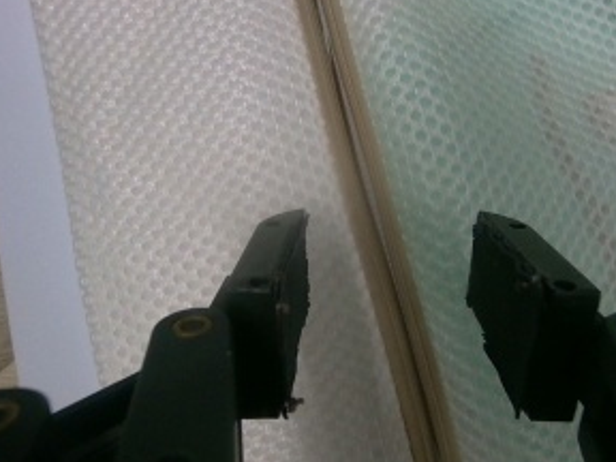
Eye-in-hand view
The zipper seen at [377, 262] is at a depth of 13 centimetres.
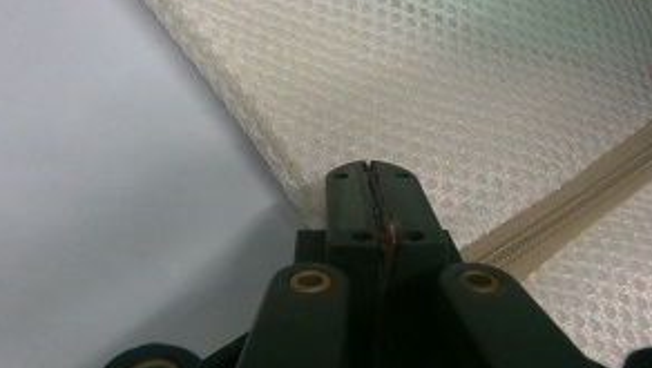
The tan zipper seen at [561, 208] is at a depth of 12 centimetres.
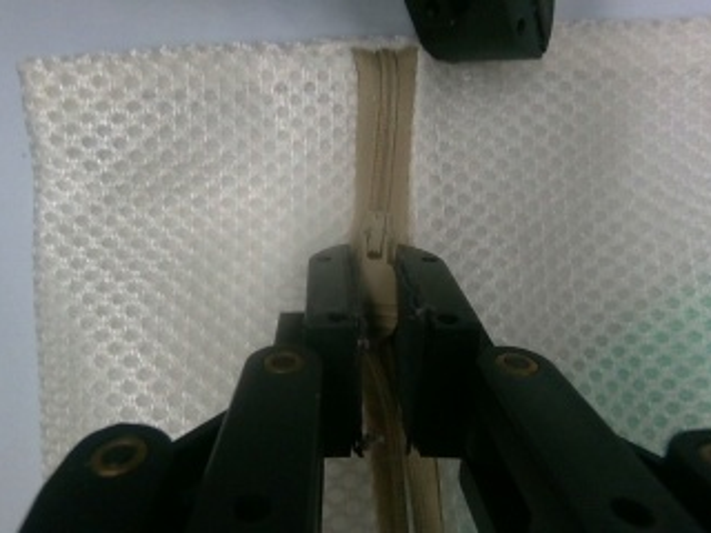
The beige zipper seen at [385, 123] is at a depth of 11 centimetres.
